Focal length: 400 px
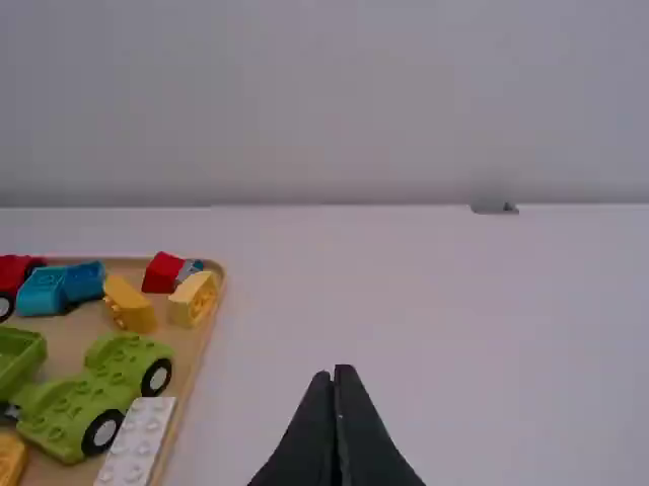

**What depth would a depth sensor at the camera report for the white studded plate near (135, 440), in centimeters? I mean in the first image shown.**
around 25.9 cm

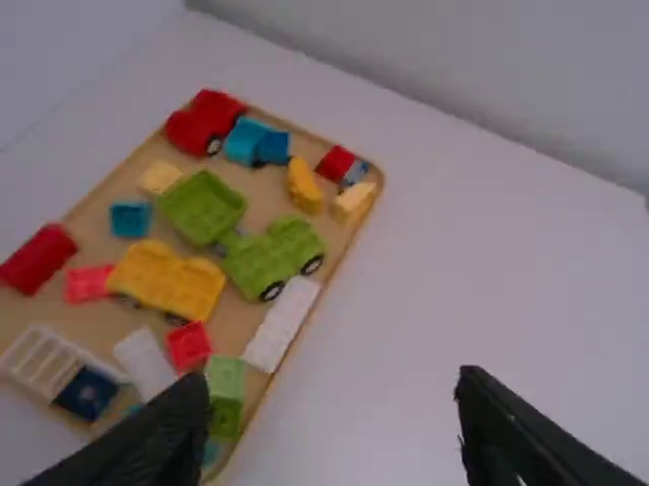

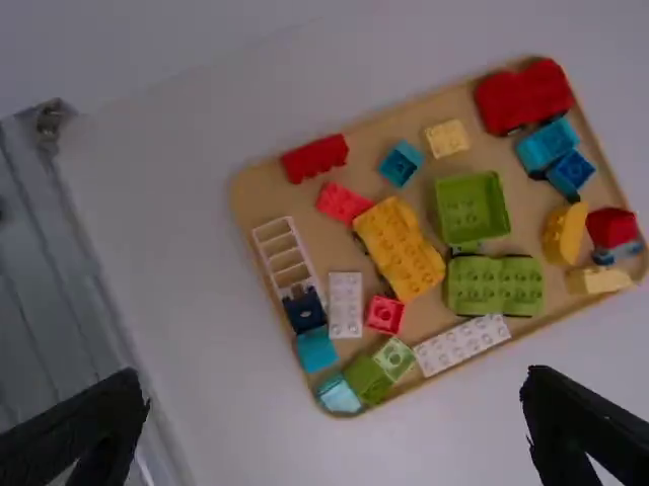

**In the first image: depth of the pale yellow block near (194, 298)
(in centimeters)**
around 35.2 cm

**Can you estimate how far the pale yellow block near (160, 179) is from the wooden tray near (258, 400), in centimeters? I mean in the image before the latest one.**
around 24.7 cm

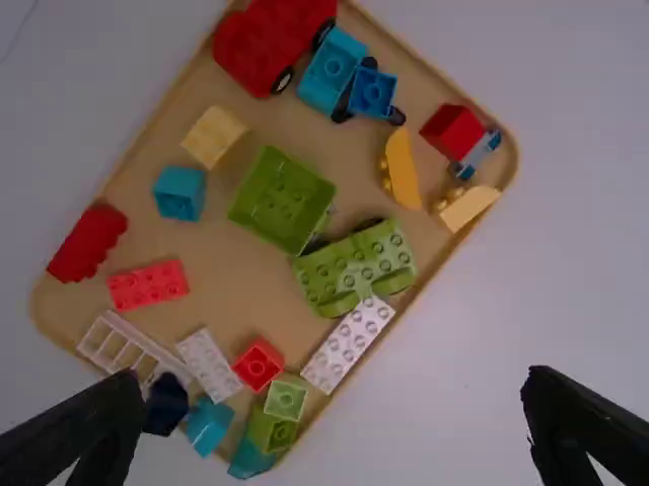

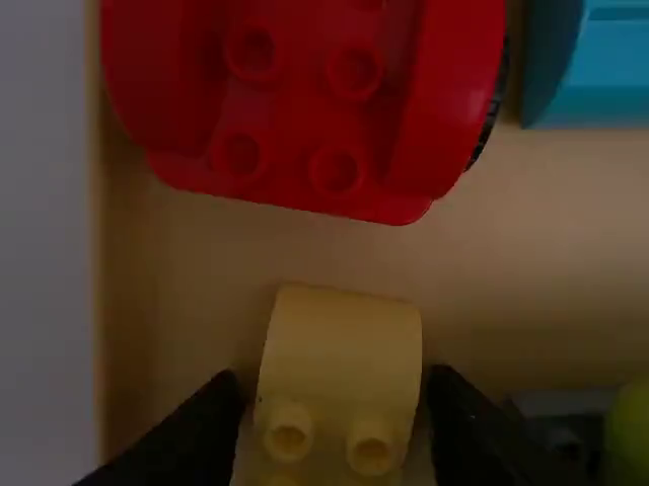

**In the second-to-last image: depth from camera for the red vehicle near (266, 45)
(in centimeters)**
around 29.5 cm

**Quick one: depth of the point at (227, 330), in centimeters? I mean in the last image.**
around 9.5 cm

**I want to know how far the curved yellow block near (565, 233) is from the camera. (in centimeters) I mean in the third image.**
around 38.3 cm

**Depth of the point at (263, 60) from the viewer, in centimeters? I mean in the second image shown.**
around 56.1 cm

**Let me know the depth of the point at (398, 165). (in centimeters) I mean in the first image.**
around 56.8 cm

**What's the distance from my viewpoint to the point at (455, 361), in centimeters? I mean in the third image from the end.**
around 38.7 cm

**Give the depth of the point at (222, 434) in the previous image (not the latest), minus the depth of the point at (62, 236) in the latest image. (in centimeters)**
23.8 cm

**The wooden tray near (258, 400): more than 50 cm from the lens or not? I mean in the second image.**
no

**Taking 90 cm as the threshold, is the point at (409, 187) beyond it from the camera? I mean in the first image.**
no

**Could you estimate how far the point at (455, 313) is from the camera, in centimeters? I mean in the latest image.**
around 9.3 cm

